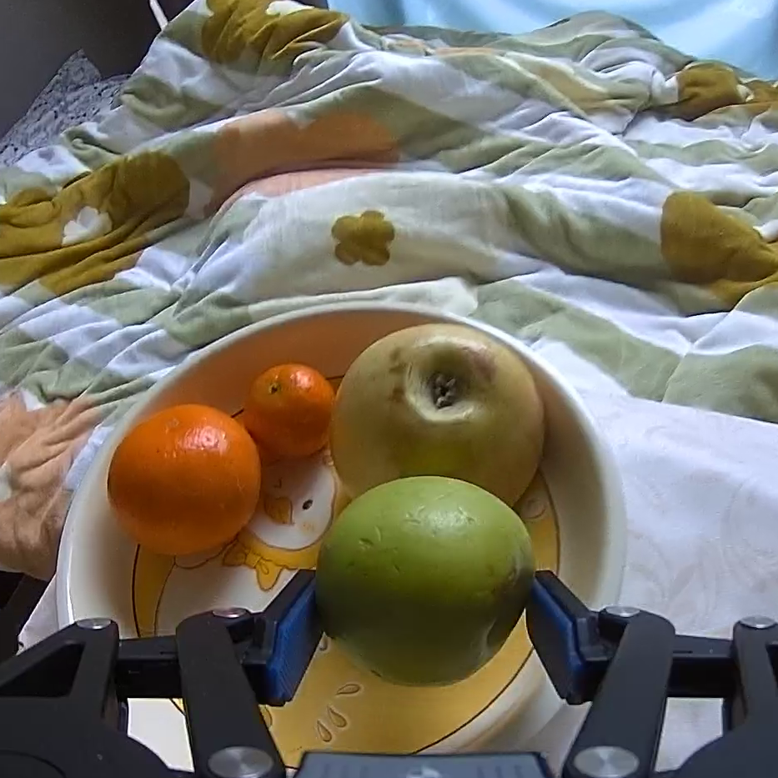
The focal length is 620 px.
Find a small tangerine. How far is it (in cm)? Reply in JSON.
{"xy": [290, 409], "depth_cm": 22.7}
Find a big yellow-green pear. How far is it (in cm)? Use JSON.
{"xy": [439, 412], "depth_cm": 18.1}
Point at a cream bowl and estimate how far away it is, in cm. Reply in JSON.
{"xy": [80, 558], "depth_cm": 20.1}
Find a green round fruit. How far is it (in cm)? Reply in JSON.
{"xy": [426, 579], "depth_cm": 11.3}
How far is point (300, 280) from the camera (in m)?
0.599
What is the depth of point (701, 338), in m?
0.481
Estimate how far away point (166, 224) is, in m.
0.750
